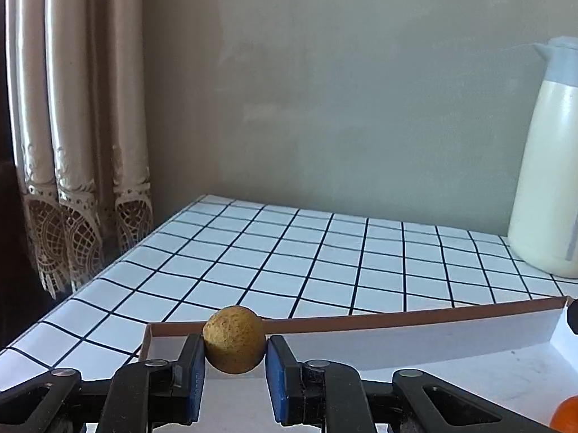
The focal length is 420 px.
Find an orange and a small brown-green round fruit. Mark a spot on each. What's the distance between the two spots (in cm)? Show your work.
Orange: at (572, 420), depth ≈ 17.3 cm
Small brown-green round fruit: at (234, 331), depth ≈ 14.3 cm
Offset in the image plane ≈ 21.1 cm
Depth offset = 17.3 − 14.3 = 3.0 cm
Distance = √(offset in the image plane² + depth offset²) = √(21.1² + 3.0²) = 21.3 cm
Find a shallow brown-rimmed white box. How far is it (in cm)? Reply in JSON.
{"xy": [519, 356], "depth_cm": 27.3}
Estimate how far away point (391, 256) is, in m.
0.45
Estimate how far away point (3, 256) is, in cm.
62.5
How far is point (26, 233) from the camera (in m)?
0.63
